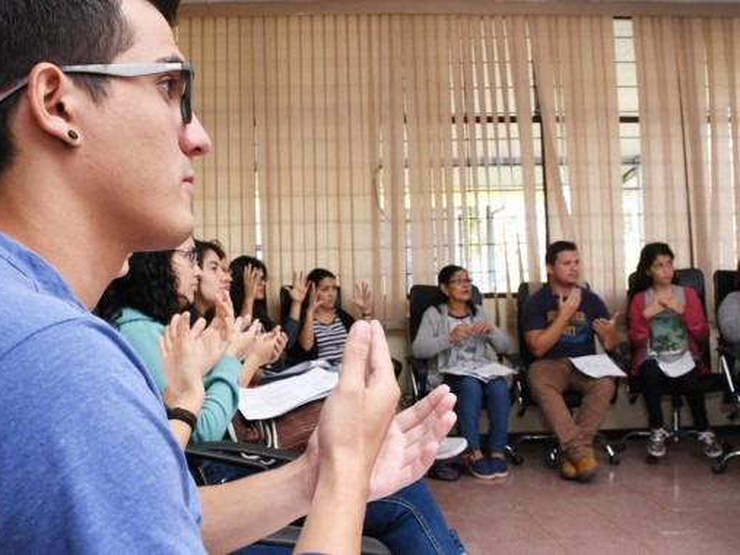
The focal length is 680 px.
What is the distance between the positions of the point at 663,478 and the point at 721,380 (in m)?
0.80

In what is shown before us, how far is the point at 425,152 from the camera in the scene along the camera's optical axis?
189 inches

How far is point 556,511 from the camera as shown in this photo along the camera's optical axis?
316 cm

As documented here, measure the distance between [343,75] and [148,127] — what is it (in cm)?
439

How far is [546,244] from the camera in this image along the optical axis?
16.1 feet

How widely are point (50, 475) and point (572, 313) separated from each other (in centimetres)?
405

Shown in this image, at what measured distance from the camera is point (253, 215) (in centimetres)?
470

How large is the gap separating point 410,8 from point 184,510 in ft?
16.1

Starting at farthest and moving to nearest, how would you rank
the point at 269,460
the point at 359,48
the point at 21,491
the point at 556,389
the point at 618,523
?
the point at 359,48, the point at 556,389, the point at 618,523, the point at 269,460, the point at 21,491

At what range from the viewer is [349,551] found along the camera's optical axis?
57 cm

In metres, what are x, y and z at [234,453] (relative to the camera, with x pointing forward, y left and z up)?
(1.40, 0.28, -0.36)

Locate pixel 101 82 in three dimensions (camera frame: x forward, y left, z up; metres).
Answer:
(0.60, 0.24, 0.17)

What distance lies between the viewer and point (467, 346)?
14.1 ft

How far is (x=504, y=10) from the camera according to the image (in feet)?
16.2

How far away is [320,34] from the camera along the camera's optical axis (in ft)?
15.9

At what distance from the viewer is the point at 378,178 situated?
15.7ft

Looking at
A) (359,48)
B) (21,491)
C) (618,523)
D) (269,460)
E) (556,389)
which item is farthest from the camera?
(359,48)

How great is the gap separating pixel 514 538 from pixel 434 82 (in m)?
3.20

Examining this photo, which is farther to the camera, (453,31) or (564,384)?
(453,31)

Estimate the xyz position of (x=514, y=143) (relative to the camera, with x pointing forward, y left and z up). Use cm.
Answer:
(491, -102, 94)

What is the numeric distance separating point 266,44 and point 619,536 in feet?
12.4

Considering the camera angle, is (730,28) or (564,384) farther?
(730,28)
